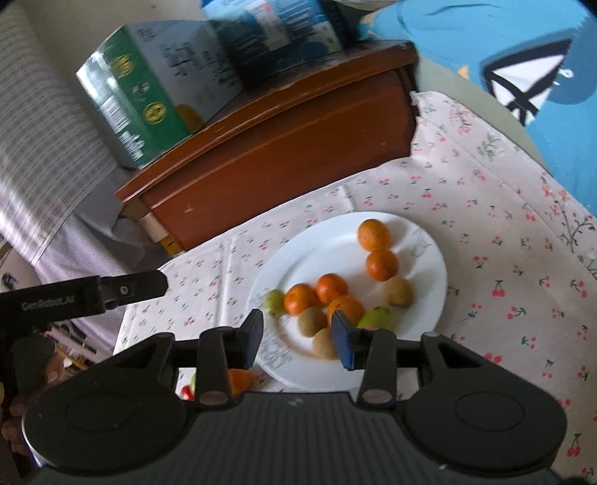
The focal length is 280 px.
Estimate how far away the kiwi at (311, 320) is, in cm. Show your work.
Physical span ≈ 2.6 cm
Edge pixels: (299, 330), (322, 312)
Span in the image = √((322 − 299)² + (330 − 312)²) = 29 px
Depth = focal length × physical span ÷ span in the image = 280 × 2.6 ÷ 29 = 25.1 cm
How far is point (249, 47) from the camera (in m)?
0.466
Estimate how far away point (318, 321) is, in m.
0.233
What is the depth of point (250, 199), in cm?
42.3
